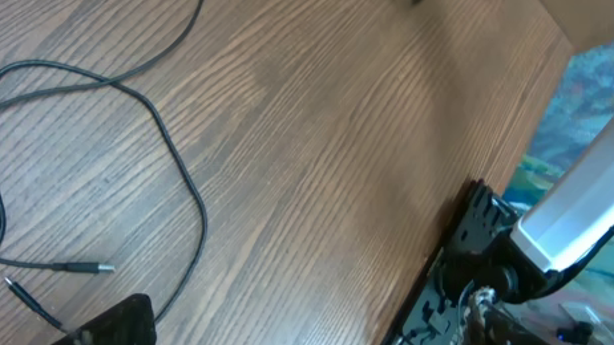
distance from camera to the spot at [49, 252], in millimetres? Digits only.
379
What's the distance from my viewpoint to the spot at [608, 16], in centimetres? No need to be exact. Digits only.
73
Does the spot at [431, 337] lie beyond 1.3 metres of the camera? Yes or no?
no
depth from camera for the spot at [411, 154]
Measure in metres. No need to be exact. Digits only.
0.58
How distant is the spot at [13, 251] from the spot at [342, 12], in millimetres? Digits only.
449
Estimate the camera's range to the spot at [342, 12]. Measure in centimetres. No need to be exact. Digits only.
56
